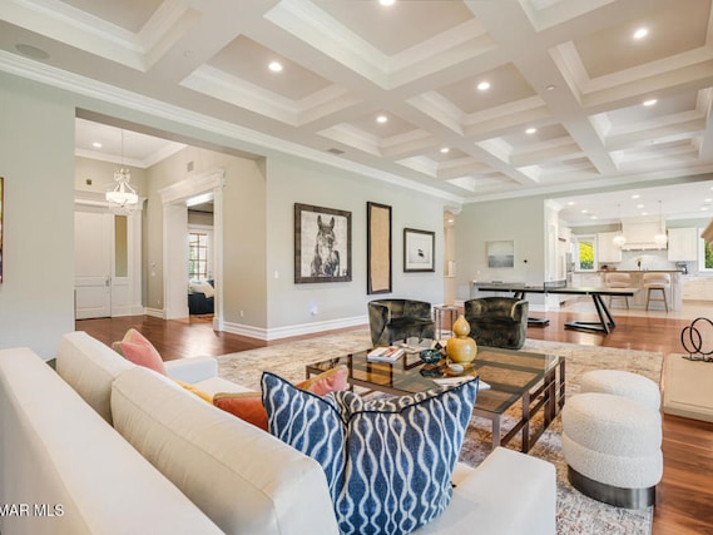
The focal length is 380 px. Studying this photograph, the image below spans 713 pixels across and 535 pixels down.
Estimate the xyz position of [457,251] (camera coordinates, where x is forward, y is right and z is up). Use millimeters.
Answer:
(10225, 2802, 448)

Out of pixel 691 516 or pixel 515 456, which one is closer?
pixel 515 456

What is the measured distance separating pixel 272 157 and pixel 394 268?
3.40 meters

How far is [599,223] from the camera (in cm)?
1297

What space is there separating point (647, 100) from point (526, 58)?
1.97 meters

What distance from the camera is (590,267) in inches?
533

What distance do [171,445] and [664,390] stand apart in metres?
3.84

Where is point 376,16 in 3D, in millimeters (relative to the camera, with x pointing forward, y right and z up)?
(3284, 180, 2190)

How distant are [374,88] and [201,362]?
319 centimetres

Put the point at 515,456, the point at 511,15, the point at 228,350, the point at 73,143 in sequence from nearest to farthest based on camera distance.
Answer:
1. the point at 515,456
2. the point at 511,15
3. the point at 73,143
4. the point at 228,350

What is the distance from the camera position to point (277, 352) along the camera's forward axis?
4773 millimetres

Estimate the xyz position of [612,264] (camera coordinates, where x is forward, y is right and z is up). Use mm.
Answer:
(12793, 8972, 88)

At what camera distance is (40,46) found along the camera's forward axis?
133 inches

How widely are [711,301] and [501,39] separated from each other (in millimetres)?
11604

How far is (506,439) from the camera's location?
2.00 m

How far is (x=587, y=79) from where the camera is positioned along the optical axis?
13.8 ft

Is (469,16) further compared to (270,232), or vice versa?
(270,232)

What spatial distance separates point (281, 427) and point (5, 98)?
4.54 metres

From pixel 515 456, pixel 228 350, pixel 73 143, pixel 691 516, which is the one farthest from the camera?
pixel 228 350

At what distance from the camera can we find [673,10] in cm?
304

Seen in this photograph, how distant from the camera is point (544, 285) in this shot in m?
8.65

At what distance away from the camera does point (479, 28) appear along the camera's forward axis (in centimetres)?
331

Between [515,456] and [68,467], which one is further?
[515,456]
